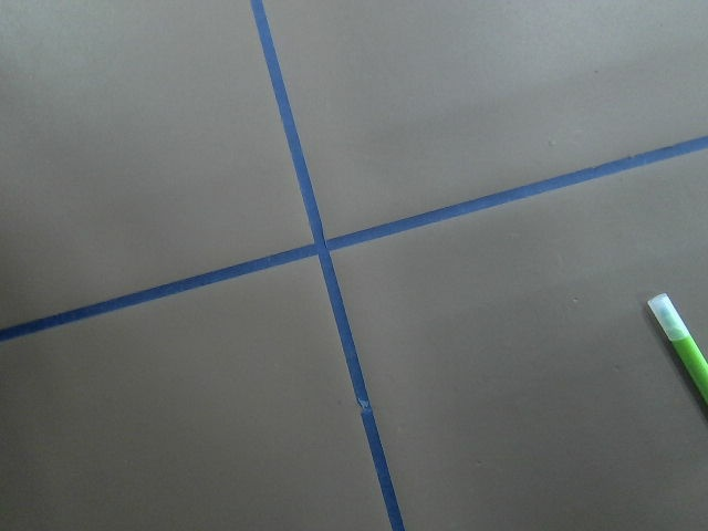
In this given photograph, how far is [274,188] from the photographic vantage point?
431 millimetres

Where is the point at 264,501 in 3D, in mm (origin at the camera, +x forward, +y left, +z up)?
(419, 73, -190)

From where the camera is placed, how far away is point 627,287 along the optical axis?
1.379 ft

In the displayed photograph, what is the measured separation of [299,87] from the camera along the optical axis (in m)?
0.434

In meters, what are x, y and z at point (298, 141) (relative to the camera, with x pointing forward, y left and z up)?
(0.432, 0.047, 0.107)

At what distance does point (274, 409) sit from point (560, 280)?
0.257 m

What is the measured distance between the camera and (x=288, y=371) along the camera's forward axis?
42.3 centimetres

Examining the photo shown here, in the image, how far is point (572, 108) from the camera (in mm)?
427

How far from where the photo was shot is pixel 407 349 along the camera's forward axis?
0.422 metres

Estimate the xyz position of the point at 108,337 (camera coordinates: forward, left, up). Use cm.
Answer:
(42.8, 20.4, -5.8)

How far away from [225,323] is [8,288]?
0.187 m

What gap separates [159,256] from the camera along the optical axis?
43.0cm

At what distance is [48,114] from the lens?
17.23 inches

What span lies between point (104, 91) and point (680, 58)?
48.6 centimetres

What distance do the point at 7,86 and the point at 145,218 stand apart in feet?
0.552

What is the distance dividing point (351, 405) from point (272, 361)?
0.243 ft

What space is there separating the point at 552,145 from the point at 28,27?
1.505 feet

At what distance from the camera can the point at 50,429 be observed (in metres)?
0.425
